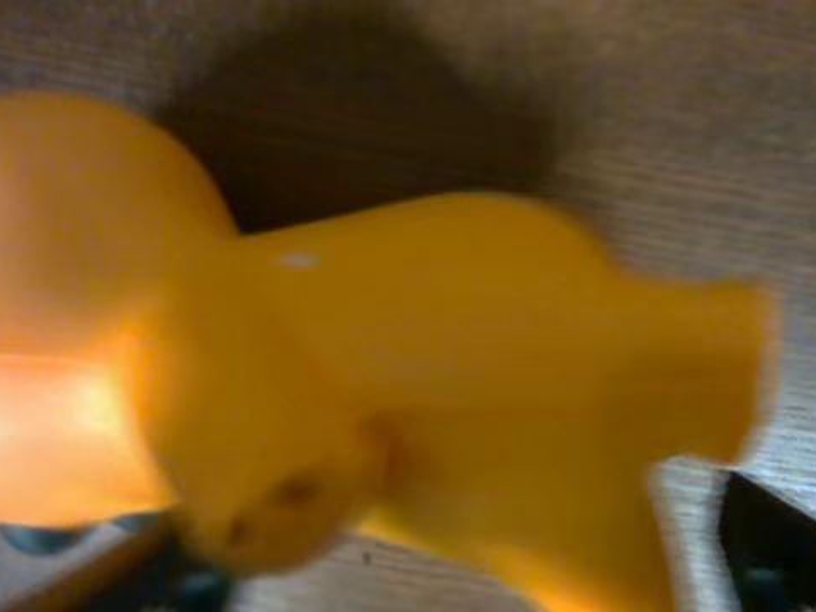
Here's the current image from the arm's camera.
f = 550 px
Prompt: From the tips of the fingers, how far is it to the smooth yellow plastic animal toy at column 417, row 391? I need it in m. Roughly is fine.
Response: Approximately 0.03m.

